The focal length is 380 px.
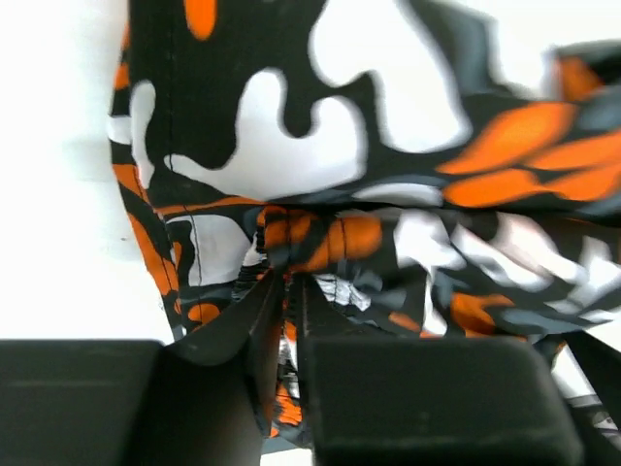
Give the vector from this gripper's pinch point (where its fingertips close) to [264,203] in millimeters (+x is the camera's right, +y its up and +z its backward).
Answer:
(-7, 28, 24)

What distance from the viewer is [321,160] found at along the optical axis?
10.4cm

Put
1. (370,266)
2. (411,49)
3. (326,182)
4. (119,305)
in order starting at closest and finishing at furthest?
(411,49) < (326,182) < (370,266) < (119,305)

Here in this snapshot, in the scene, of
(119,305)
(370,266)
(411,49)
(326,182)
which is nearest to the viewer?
(411,49)

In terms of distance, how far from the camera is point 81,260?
0.505 ft

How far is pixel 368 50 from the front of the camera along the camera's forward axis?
8.8 centimetres

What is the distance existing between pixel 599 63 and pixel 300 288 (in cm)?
10.3

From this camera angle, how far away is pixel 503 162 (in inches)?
4.22

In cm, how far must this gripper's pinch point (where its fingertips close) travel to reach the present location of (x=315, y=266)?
1.9

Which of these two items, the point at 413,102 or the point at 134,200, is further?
the point at 134,200

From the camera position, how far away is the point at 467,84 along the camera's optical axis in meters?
0.093

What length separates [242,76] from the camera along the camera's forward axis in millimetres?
90

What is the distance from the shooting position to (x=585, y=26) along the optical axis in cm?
10.9

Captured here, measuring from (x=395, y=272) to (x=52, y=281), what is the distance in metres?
0.141

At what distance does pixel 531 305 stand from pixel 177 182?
0.445ft

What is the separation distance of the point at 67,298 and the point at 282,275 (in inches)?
4.09

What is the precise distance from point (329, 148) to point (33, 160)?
0.308 feet

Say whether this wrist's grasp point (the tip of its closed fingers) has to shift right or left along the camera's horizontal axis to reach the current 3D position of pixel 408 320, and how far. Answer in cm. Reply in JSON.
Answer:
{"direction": "right", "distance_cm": 4.6}

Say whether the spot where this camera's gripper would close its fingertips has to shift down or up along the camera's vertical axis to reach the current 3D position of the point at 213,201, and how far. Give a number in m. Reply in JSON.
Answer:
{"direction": "up", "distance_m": 0.028}

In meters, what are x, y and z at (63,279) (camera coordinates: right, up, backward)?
(-0.101, -0.018, -0.159)

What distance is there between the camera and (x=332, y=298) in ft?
0.466

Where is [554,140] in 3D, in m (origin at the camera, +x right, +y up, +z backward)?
(0.068, 0.026, -0.102)

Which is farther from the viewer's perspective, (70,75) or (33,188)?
(33,188)

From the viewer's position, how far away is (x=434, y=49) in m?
0.088

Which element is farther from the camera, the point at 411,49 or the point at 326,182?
the point at 326,182

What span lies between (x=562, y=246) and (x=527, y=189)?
0.093 ft

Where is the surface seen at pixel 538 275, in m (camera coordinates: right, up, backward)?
(0.083, -0.014, -0.133)
